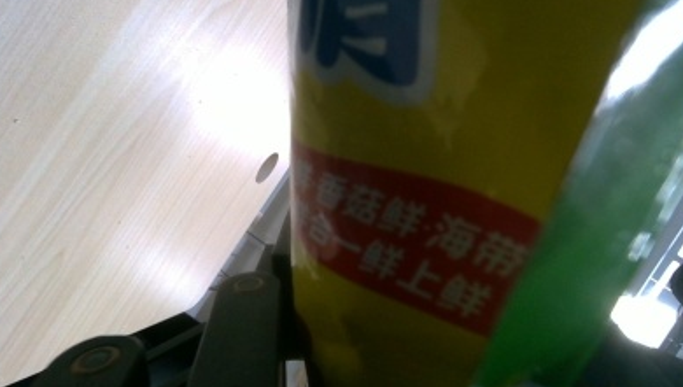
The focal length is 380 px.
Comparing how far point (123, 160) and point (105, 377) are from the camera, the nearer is point (105, 377).
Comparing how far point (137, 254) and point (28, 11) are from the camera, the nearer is point (28, 11).
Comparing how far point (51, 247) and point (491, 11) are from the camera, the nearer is point (491, 11).
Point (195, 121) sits 11.1 inches from the camera.
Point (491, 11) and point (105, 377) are 2.7 inches apart.
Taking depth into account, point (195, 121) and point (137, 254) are 5.1 inches apart.
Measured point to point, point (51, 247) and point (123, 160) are 2.8 inches apart.
